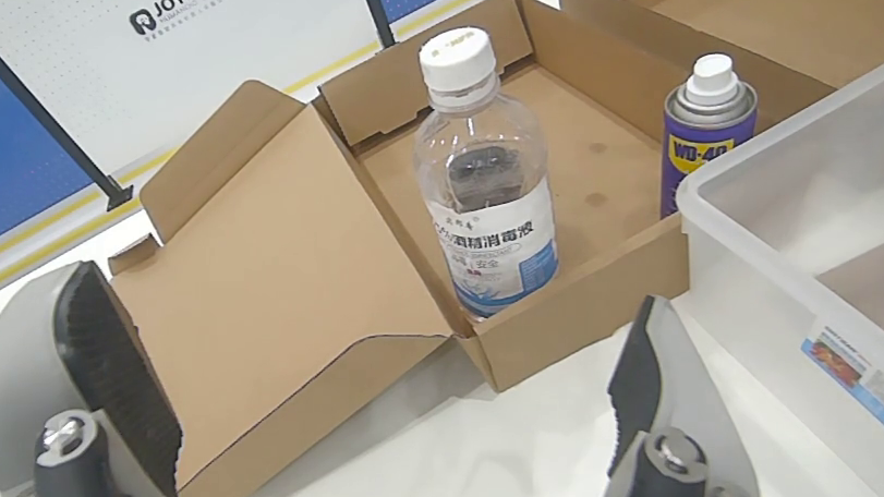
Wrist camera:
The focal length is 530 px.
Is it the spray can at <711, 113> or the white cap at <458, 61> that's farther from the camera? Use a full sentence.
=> As for the spray can at <711, 113> and the white cap at <458, 61>, the farther away is the spray can.
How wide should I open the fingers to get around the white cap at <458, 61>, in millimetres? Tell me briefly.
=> For the white cap at <458, 61>, the width is 31mm.
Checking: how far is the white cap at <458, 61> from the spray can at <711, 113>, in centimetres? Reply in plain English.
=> Straight-line distance, the white cap at <458, 61> to the spray can at <711, 113>: 14.5cm.
